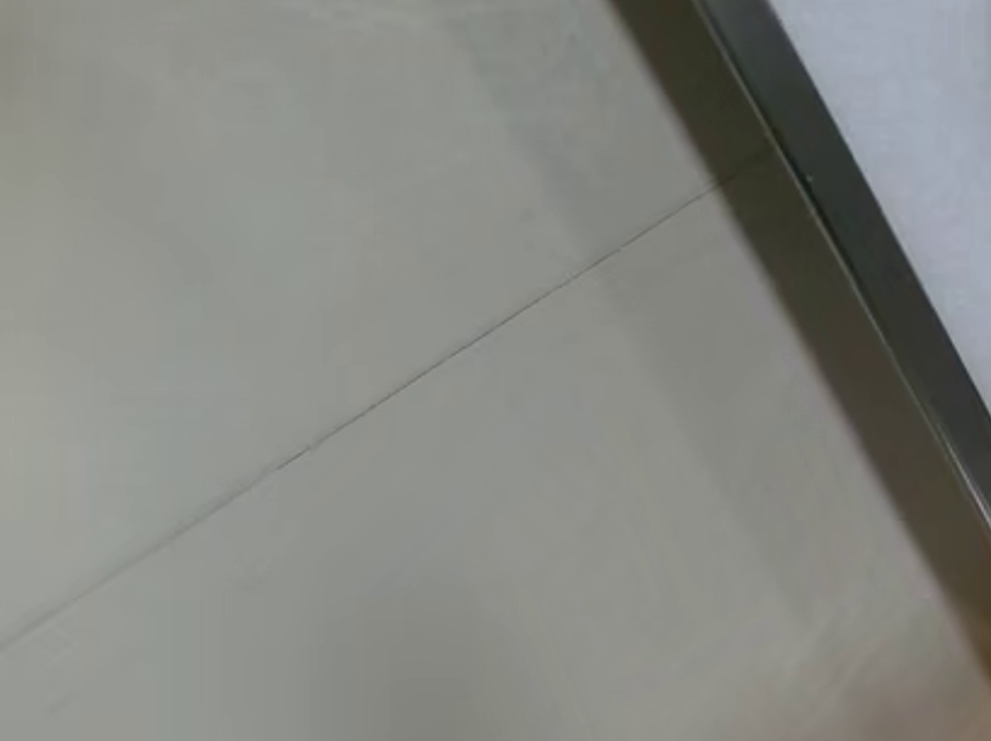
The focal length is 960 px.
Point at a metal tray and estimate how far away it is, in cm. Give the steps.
Location: (749, 32)
Edge pixels: (815, 214), (868, 184)
Apparent span = sqrt((868 - 815)**2 + (214 - 184)**2) = 61 px
Actual span ~ 1.2 cm
Depth = focal length * actual span / apparent span = 960 * 1.2 / 61 = 18.9 cm
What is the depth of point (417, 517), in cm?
21.6
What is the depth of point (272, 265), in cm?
20.3
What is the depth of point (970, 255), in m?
0.232
